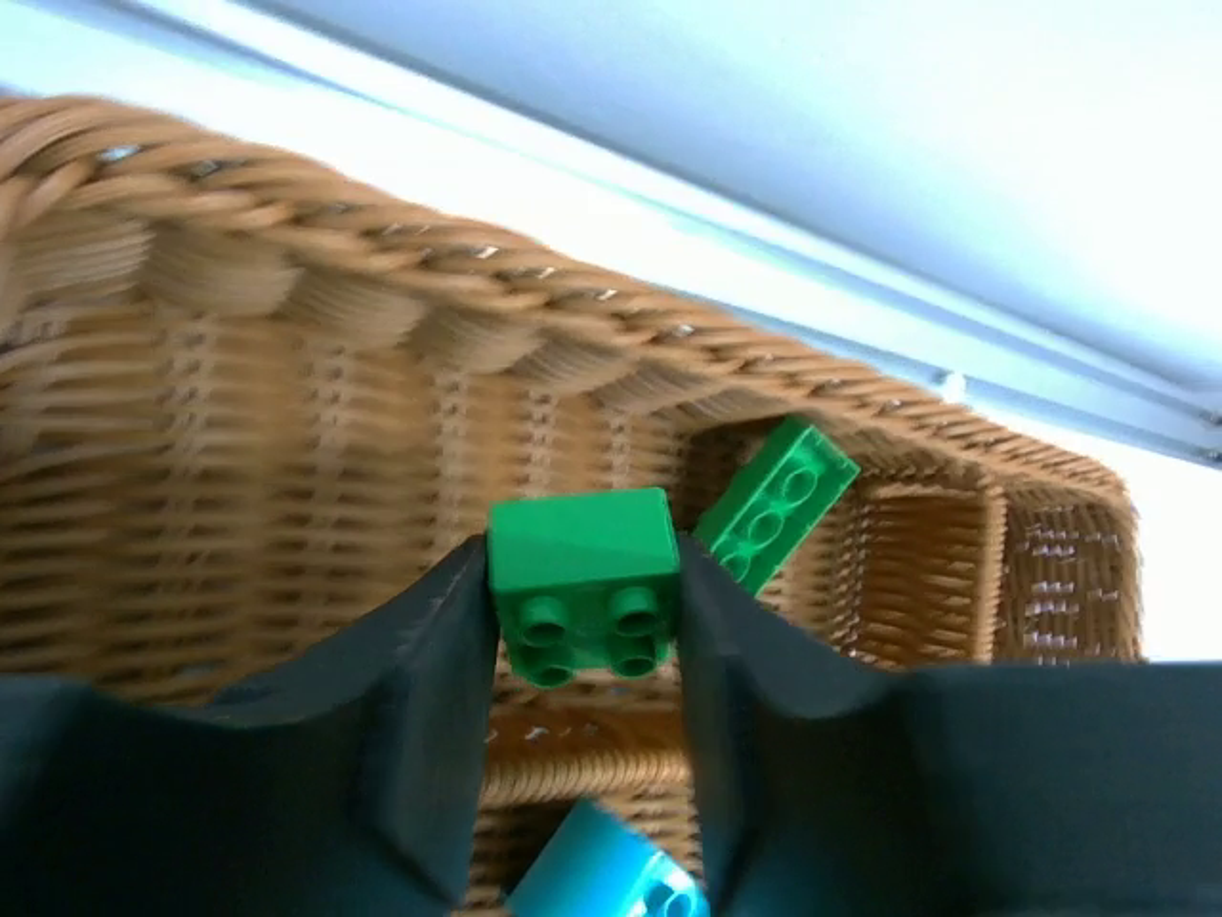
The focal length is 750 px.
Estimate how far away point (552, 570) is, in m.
0.12
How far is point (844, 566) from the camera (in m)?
0.27
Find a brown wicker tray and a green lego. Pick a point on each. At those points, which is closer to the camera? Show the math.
Brown wicker tray: pixel (281, 377), depth ≈ 16.3 cm
Green lego: pixel (583, 564), depth ≈ 12.0 cm
Depths: 12.0 < 16.3
Closer to the camera: green lego
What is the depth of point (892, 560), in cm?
26.2
